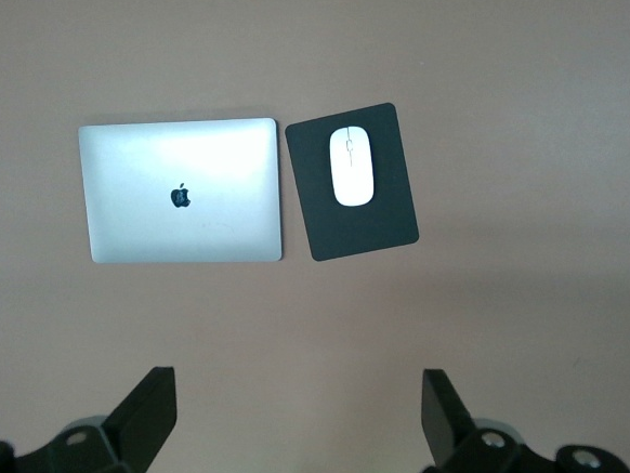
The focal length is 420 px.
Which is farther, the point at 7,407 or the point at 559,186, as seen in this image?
the point at 7,407

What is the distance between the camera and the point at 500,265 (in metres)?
0.620

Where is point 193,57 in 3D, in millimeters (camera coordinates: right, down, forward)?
(-178, -261, 611)

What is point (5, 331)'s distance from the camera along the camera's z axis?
0.705 m

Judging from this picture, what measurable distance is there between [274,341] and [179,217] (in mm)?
244

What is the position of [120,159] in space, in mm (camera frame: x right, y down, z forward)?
(-293, -116, 636)

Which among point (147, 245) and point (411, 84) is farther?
point (147, 245)

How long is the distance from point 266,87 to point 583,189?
48.4 centimetres

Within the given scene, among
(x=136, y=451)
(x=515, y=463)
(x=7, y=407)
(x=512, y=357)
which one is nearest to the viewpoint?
(x=515, y=463)

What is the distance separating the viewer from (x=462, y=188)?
0.608 meters

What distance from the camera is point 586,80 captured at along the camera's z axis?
57.1 cm

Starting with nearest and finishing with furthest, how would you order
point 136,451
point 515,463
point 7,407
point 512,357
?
1. point 515,463
2. point 136,451
3. point 512,357
4. point 7,407

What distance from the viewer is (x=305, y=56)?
598 millimetres

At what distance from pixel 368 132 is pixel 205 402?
1.654 feet

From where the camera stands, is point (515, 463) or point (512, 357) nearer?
point (515, 463)

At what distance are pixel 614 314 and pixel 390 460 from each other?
1.369 feet

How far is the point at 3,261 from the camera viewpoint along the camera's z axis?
0.686m

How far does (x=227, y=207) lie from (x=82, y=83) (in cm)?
28.6

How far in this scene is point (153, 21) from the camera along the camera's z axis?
1.994 ft

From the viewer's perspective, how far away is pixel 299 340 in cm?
66.5

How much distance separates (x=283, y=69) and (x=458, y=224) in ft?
1.122

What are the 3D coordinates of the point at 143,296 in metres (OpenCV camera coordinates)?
(-0.273, 0.095, 0.675)

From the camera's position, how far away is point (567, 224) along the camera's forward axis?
0.603m
